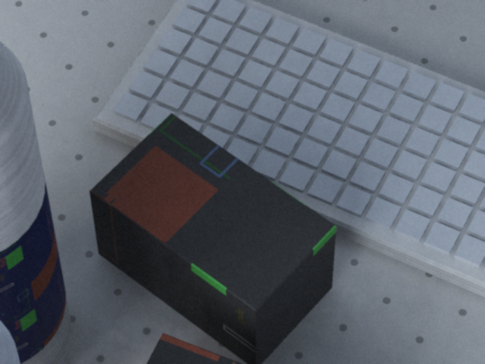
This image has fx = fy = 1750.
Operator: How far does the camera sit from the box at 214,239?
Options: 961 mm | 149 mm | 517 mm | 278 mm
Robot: 961 mm
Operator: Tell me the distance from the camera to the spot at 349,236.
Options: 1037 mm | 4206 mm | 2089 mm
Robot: 1037 mm
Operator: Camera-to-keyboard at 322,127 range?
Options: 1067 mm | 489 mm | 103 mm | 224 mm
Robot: 1067 mm
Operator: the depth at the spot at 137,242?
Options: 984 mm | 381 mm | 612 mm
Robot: 984 mm
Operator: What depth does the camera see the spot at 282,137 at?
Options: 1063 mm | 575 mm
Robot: 1063 mm
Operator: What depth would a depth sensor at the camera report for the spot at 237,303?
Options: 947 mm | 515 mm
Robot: 947 mm
